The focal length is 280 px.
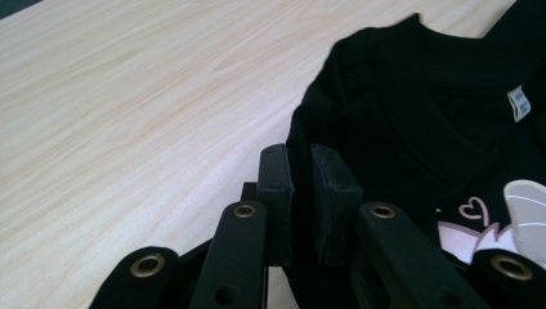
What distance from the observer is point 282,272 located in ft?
0.396

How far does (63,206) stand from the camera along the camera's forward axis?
0.161m

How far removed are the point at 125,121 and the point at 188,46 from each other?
72 millimetres

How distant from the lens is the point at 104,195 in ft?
0.531

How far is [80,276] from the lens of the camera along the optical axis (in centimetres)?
14.3

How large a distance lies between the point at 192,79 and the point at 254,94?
47 millimetres

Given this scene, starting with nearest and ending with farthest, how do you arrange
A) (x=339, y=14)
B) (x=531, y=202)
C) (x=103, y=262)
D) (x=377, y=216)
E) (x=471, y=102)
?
(x=377, y=216) < (x=531, y=202) < (x=103, y=262) < (x=471, y=102) < (x=339, y=14)

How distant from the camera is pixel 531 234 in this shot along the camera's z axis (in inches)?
4.45

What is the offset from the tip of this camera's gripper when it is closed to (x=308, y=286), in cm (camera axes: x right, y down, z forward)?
(0.4, 4.2, -1.0)

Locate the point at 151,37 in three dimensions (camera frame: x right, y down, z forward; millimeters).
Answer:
(-94, -90, 215)

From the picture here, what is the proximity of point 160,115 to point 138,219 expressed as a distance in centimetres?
6.8

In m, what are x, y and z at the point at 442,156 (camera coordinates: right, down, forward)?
(0.087, 0.001, 0.142)

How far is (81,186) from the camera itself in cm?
16.5

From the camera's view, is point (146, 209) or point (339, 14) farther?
point (339, 14)

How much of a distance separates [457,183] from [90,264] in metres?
0.191

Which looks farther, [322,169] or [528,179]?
[528,179]

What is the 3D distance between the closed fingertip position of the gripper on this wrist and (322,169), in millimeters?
24

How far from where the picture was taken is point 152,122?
0.181 m

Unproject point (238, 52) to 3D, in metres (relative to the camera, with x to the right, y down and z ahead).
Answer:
(-0.025, -0.074, 0.201)

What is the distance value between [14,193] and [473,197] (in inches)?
9.90

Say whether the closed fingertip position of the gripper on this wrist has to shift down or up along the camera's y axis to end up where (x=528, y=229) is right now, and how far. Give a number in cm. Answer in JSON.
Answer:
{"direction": "down", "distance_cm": 2.4}

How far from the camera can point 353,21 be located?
0.673 feet

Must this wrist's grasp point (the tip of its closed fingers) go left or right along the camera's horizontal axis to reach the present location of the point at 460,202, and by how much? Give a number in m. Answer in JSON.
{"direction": "right", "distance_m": 0.077}

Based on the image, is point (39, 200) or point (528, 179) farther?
point (39, 200)

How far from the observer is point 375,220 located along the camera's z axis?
69mm

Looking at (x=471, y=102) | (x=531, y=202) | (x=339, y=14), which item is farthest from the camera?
(x=339, y=14)
